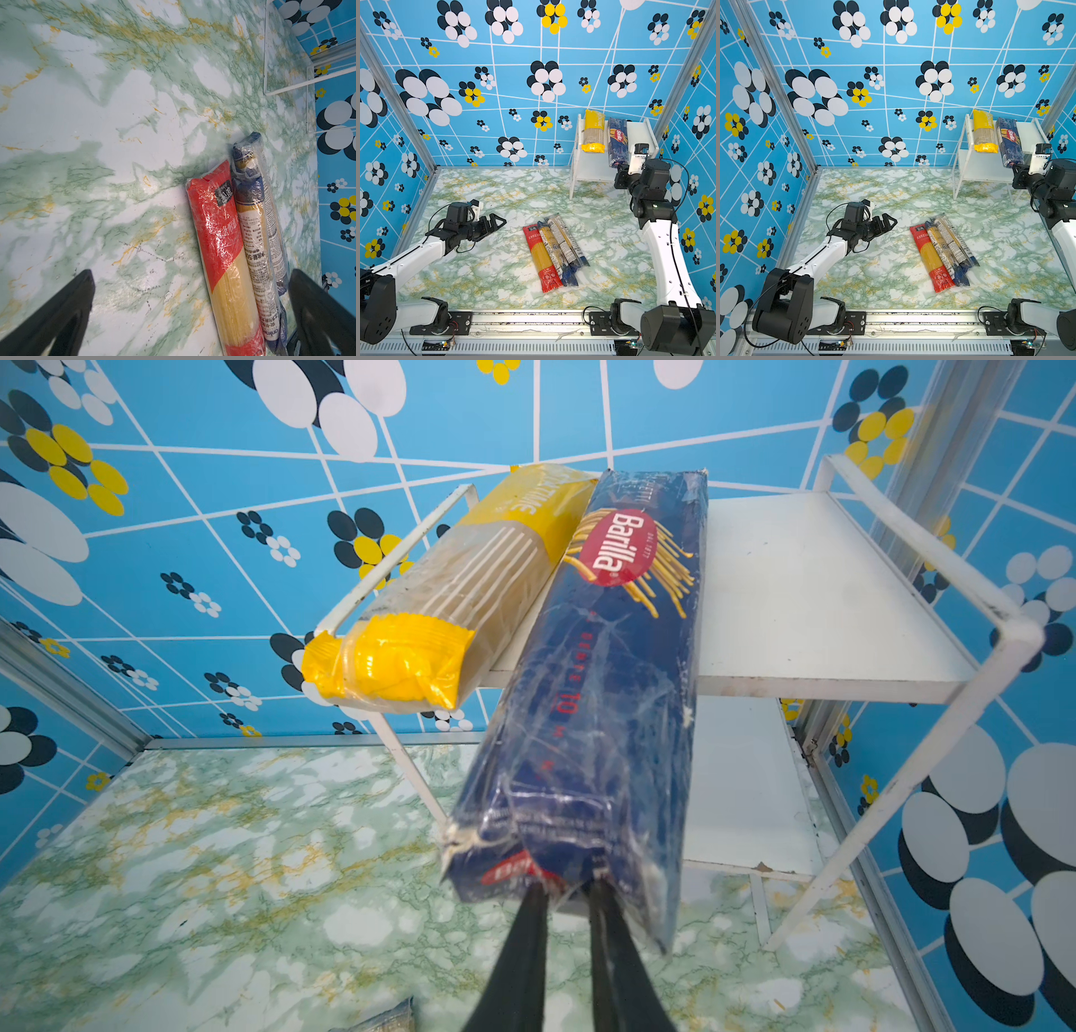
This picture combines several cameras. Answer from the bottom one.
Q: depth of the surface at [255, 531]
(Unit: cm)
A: About 47.5cm.
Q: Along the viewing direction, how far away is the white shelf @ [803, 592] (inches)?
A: About 7.3in.
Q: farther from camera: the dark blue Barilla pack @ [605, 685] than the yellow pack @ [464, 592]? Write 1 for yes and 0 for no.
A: 0
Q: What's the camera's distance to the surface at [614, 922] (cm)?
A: About 7.4cm.
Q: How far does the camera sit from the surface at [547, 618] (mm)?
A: About 130mm.
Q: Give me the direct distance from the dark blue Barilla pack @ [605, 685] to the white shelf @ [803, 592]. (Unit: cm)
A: About 15.3cm.
